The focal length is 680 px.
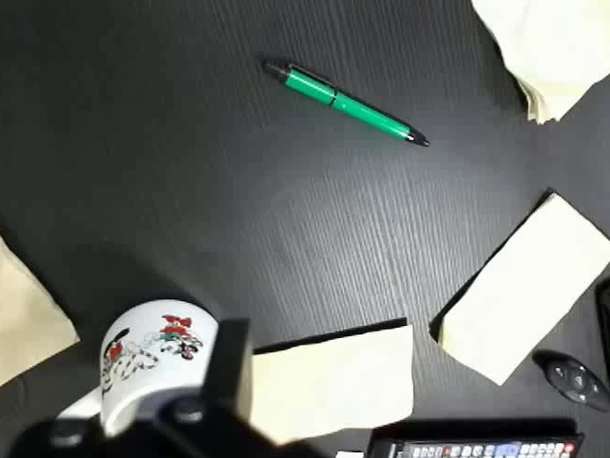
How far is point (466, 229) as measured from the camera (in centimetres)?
57.1

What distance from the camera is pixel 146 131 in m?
0.476

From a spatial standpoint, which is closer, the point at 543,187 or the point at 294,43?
the point at 294,43

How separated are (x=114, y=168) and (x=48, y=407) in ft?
0.705

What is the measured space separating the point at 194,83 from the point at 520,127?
25.5 centimetres

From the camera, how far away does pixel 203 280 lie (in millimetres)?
534

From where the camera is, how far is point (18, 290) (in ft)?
1.640

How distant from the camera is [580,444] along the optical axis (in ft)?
2.245

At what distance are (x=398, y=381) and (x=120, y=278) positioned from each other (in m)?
0.271

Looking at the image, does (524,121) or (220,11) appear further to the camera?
(524,121)

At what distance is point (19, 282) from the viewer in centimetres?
49.7

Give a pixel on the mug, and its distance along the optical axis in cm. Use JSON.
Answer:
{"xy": [150, 346], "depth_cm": 47.5}

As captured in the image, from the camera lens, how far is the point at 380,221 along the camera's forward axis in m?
0.549

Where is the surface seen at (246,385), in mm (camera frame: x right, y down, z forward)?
(-12, 32, 138)

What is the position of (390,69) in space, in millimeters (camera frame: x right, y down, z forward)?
(61, -114, 496)

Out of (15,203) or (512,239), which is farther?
(512,239)

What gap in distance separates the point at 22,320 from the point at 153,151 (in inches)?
6.51

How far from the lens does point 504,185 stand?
0.561 m
